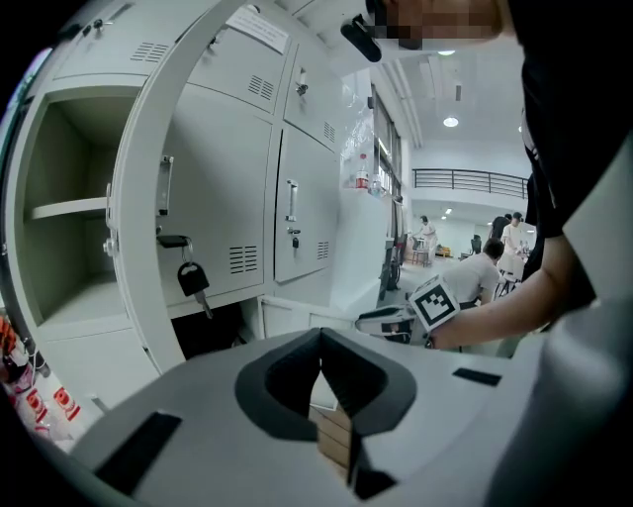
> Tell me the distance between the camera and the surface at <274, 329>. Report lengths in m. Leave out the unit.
0.39
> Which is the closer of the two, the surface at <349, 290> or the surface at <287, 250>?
surface at <287, 250>
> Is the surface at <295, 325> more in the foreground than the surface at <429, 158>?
Yes
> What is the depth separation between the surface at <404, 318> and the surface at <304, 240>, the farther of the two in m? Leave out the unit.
0.22
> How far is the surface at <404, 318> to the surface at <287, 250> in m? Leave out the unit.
0.32
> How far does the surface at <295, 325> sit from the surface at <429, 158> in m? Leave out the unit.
6.34
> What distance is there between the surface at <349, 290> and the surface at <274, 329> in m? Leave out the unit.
0.39
